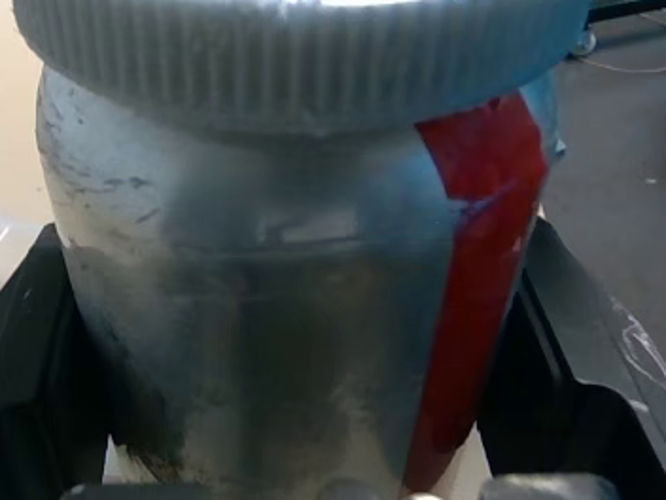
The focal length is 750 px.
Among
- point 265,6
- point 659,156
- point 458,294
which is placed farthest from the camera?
point 659,156

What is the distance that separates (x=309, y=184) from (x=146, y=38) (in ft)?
0.068

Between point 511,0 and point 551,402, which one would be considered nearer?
point 511,0

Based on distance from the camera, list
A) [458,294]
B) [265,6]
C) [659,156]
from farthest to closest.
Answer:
[659,156] > [458,294] > [265,6]

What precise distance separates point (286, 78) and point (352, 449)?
0.053m

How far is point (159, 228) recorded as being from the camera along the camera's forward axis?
7.6cm

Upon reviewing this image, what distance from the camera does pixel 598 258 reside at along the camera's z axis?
1322 mm

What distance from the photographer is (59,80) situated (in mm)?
76

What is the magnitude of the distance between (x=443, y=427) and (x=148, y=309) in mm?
44

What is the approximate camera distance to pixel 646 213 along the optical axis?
4.659 feet

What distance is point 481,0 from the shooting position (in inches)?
2.48

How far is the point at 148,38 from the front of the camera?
63 mm

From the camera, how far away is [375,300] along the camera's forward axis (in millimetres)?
81

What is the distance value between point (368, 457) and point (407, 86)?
0.175 feet

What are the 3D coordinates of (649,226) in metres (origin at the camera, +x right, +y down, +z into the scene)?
(0.556, -0.046, 1.394)

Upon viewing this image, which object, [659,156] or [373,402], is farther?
[659,156]

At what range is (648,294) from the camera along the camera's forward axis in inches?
49.80

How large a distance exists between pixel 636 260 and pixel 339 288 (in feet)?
4.407

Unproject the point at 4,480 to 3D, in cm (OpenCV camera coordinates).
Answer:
(-3.8, 2.7, 8.3)

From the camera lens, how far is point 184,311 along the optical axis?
0.082 m

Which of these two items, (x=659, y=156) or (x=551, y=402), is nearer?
(x=551, y=402)

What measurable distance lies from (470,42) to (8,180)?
36.5 centimetres

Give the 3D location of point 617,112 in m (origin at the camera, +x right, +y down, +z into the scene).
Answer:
(0.607, -0.298, 1.664)
